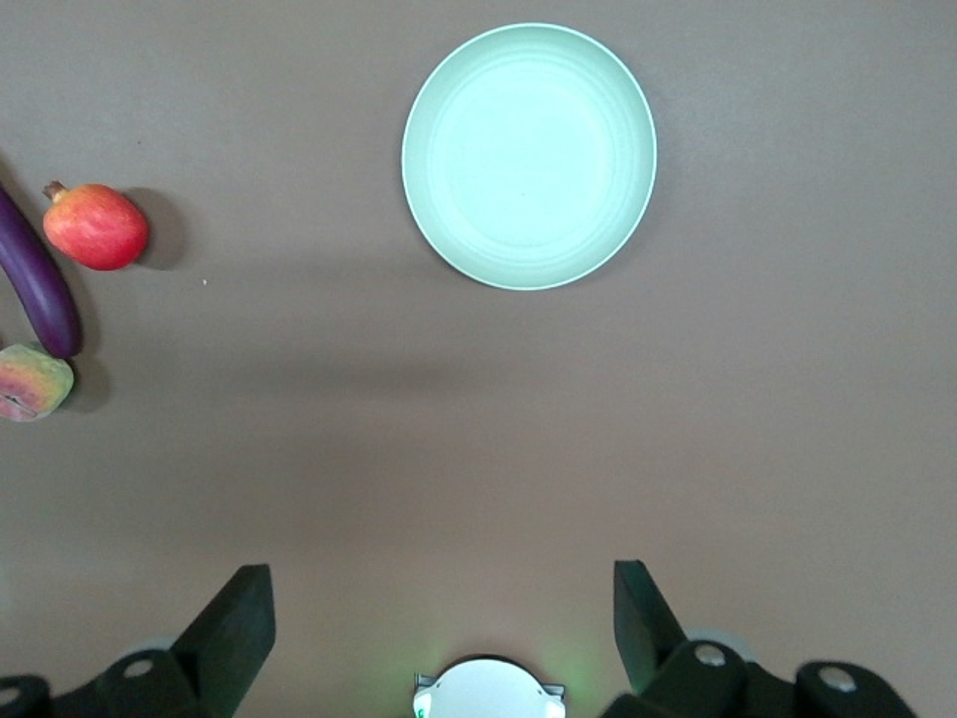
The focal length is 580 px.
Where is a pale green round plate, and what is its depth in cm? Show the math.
Position in the image: (530, 150)
Opposite edges: (402, 157), (655, 157)
Apparent size = 655 - 402 = 253 px
Real size ≈ 22.6 cm
Depth = focal length * real size / apparent size = 580 * 22.6 / 253 = 51.8 cm
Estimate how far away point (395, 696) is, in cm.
73.6
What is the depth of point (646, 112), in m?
0.50
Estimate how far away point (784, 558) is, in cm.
63.7
